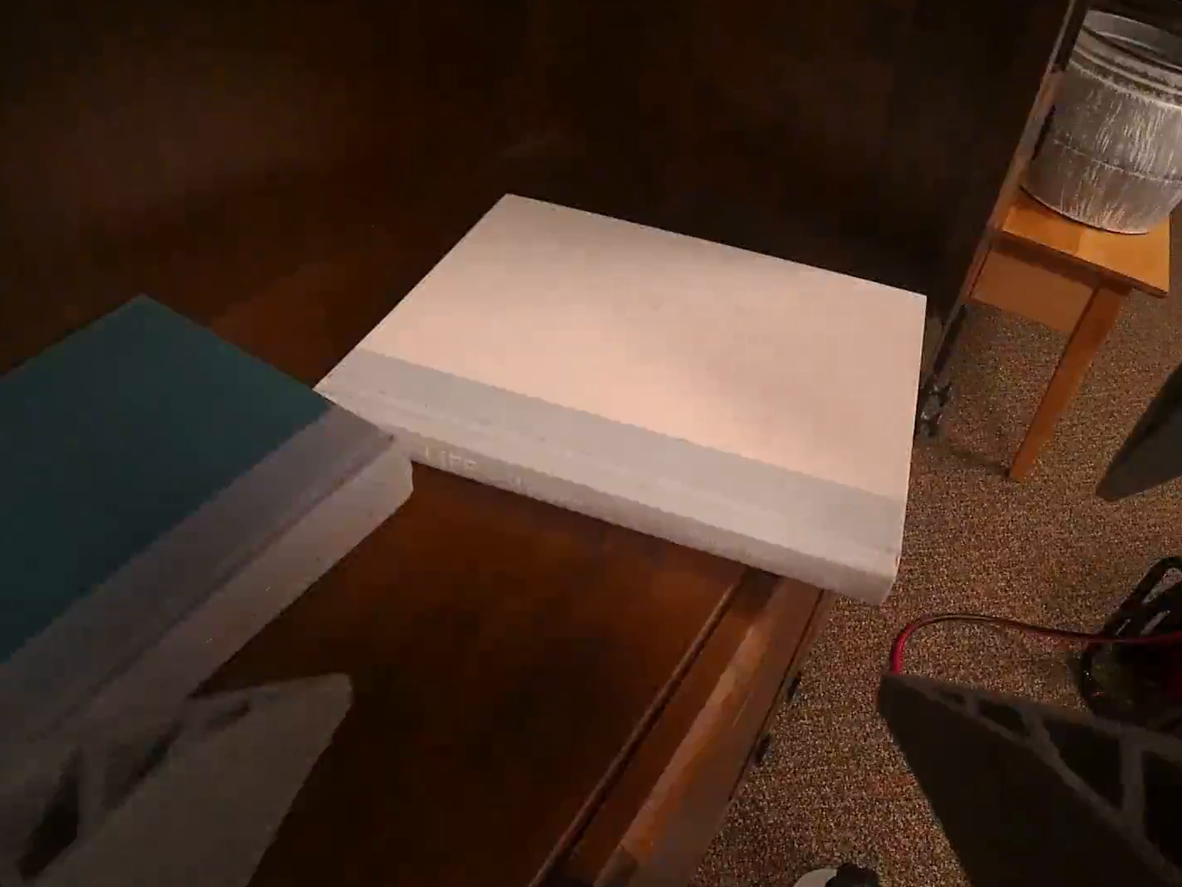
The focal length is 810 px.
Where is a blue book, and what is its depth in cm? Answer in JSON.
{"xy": [82, 536], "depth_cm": 25.3}
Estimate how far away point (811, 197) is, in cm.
47.5
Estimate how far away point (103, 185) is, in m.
0.306
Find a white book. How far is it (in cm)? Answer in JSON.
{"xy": [697, 391], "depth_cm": 34.6}
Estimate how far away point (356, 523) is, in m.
0.292
